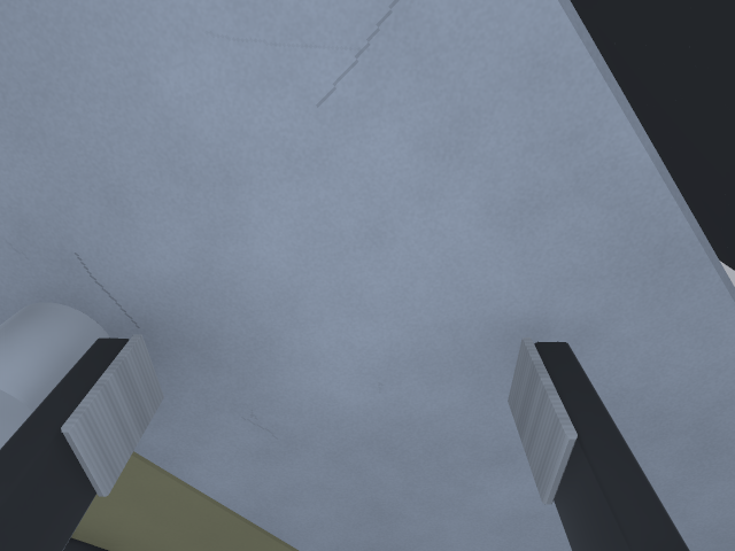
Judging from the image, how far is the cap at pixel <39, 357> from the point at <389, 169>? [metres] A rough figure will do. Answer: Roughly 0.08 meters.
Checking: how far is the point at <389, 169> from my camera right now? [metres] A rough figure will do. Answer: Maybe 0.08 meters.
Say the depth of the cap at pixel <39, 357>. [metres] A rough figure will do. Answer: Approximately 0.09 meters.
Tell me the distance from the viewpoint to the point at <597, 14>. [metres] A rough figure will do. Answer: Close to 0.54 meters.
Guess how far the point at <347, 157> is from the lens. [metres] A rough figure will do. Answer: That's 0.08 meters.
